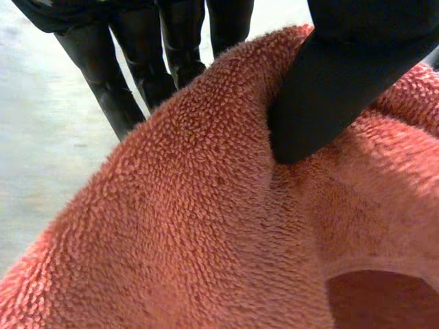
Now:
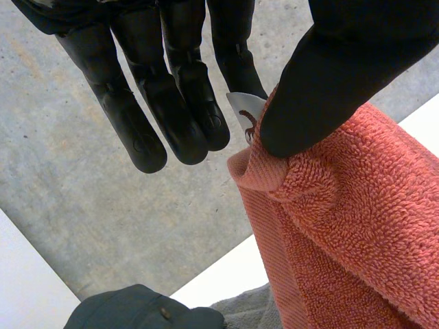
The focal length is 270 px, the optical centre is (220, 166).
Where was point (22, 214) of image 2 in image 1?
out of view
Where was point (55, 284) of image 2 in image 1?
out of view
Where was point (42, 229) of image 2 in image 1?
out of view
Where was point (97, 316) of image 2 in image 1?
out of view
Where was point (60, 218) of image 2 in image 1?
out of view
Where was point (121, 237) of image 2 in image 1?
out of view
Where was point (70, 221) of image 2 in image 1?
out of view
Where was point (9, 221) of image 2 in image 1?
out of view
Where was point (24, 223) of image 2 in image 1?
out of view
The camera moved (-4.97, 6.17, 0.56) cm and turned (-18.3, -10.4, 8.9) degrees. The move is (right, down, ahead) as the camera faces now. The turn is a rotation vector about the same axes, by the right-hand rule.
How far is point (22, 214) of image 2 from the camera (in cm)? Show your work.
Match in image 1: out of view, so can't triangulate
Depth by eye ≈ 56.2 cm
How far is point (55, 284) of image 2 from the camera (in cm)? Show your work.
Match in image 1: out of view, so can't triangulate
Depth by eye ≈ 55.1 cm
